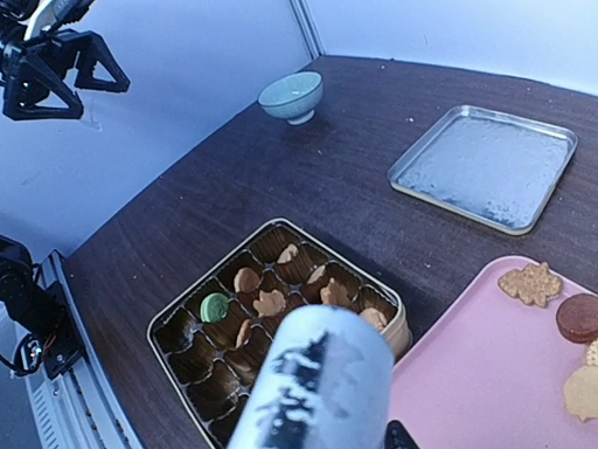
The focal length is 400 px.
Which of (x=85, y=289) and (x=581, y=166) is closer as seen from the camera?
(x=581, y=166)

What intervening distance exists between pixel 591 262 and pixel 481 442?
19.3 cm

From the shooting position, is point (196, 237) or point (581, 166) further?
point (196, 237)

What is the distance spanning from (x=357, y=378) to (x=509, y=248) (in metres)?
0.33

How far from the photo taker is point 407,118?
0.55m

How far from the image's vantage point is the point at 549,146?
40.4 centimetres

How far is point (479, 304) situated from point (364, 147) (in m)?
0.29

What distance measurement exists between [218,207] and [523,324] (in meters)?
0.42

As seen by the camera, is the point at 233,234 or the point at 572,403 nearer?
the point at 572,403

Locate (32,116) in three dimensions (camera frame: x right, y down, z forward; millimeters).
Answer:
(-260, -104, 315)

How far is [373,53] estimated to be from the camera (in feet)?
2.58

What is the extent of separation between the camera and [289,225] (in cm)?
39.3

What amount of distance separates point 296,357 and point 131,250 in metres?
0.56

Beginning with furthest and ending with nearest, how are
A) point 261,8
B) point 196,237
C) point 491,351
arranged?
point 261,8 → point 196,237 → point 491,351

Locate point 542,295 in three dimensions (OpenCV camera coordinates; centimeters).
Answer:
(20.1, 5.8, 28.1)

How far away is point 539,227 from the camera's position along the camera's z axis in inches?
13.54

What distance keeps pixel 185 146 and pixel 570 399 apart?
0.76 metres

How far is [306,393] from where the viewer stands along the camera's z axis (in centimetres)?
6.3

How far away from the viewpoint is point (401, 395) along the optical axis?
283 mm

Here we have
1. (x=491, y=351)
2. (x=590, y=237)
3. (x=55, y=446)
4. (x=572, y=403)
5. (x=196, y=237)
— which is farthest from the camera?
(x=196, y=237)

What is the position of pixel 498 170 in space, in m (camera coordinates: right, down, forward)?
(0.227, -0.063, 0.412)

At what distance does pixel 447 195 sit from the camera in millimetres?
414

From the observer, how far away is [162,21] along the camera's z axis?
0.65 meters
